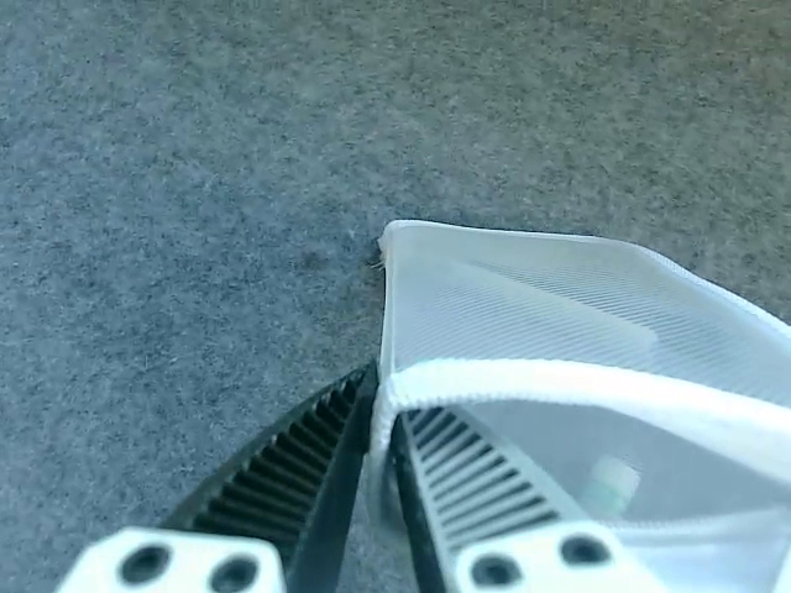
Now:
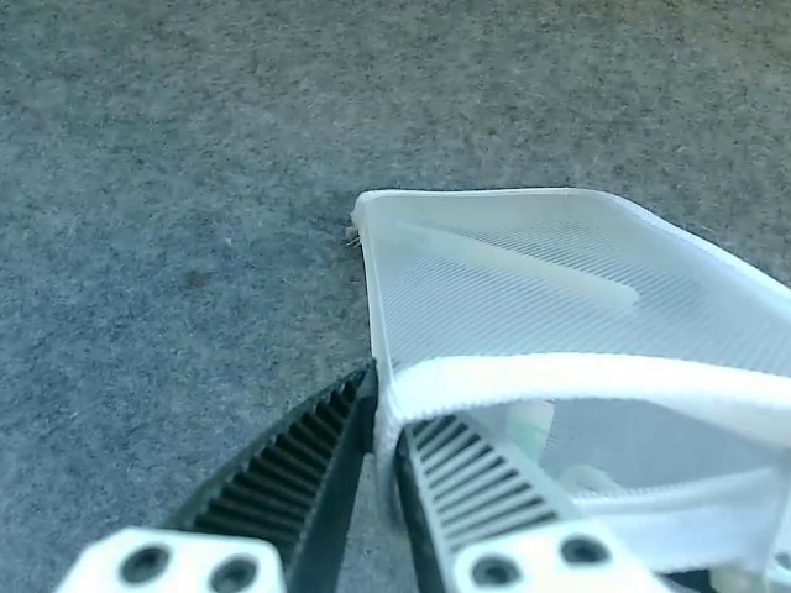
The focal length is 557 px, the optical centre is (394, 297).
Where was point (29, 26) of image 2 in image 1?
out of view
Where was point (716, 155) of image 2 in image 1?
out of view
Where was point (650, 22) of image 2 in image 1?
out of view
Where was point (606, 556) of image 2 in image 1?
on the gripper
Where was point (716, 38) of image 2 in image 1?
out of view
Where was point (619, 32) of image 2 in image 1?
[777, 124]
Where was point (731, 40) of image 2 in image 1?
out of view
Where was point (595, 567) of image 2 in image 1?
on the gripper
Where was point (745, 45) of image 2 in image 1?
out of view
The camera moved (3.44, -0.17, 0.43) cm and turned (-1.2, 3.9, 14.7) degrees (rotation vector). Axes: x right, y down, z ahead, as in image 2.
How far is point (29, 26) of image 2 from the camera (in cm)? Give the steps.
Match in image 1: out of view, so can't triangulate
Depth by eye ≈ 35.8 cm
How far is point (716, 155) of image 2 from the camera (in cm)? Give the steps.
Match in image 1: out of view, so can't triangulate
Depth by eye ≈ 30.1 cm
